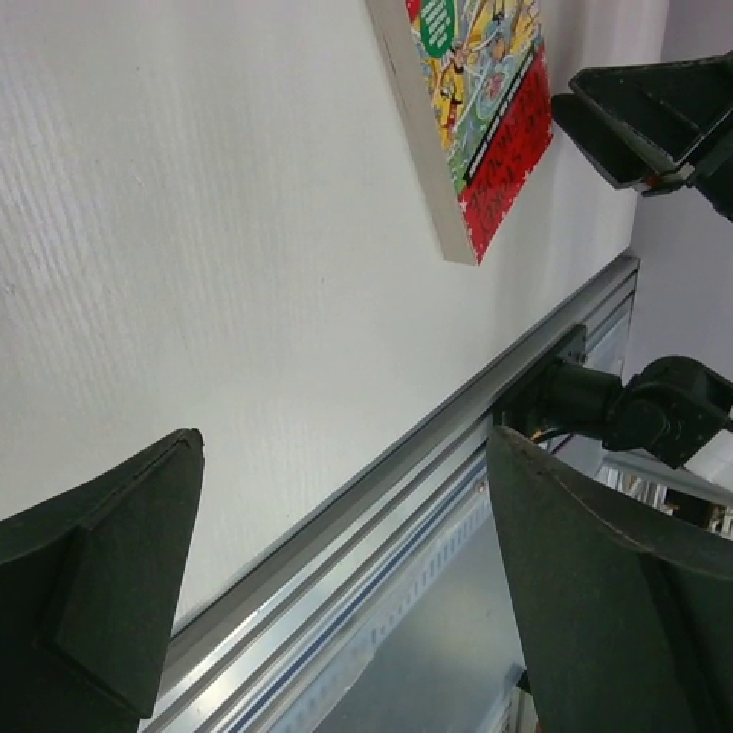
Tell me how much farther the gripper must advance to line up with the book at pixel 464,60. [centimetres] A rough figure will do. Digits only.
23

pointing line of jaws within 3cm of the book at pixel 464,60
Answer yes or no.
No.

